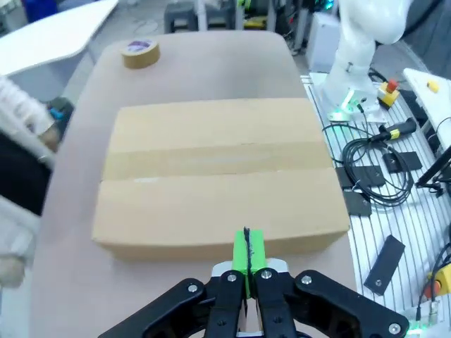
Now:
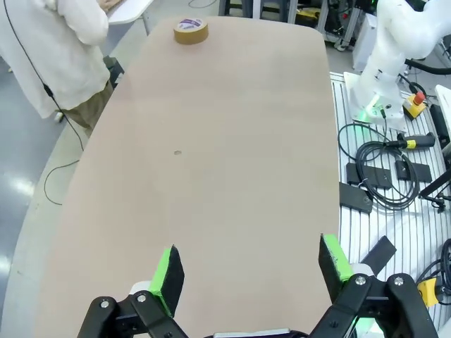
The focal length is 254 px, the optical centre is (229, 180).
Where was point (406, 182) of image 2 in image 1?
[398, 174]
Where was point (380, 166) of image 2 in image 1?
[369, 163]
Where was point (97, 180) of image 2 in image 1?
[62, 241]
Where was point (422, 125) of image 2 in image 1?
[399, 112]
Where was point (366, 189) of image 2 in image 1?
[360, 191]
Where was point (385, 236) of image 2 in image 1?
[390, 235]
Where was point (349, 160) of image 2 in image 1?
[336, 165]
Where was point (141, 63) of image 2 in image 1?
[91, 96]
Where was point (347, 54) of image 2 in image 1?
[301, 57]
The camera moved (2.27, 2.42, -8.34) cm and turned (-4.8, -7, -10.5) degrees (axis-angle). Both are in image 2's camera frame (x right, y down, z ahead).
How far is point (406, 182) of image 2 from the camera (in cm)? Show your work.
In image 1: (398, 174)
Lens distortion: too large to triangulate
Estimated depth ≈ 65.1 cm
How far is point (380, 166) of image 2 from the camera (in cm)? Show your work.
In image 1: (369, 163)
Lens distortion: too large to triangulate
Estimated depth ≈ 68.0 cm
